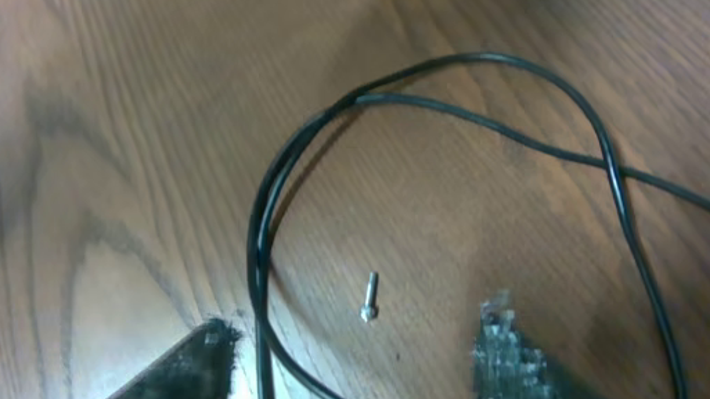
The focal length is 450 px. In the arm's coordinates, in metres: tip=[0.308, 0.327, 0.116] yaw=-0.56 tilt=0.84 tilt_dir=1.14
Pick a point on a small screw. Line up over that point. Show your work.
Small screw: at (370, 308)
Spot straight below the gripper: (380, 375)
Offset right in the image ≈ -0.004 m
Offset up in the image ≈ 0.029 m
Image right, in the arm's axes = (cos(yaw), sin(yaw)) = (cos(-0.56), sin(-0.56)) = (0.847, -0.531)
Image up, in the arm's axes = (-sin(yaw), cos(yaw)) = (0.531, 0.847)
Move = offset right × image right + offset up × image up = -0.004 × (0.847, -0.531) + 0.029 × (0.531, 0.847) = (0.012, 0.027) m
New position = tip + move = (0.308, 0.327) + (0.012, 0.027) = (0.320, 0.354) m
Length of the move = √(0.012² + 0.027²) = 0.030 m
Lined up already (within 0.02 m)? 0.030 ≥ 0.02, so no
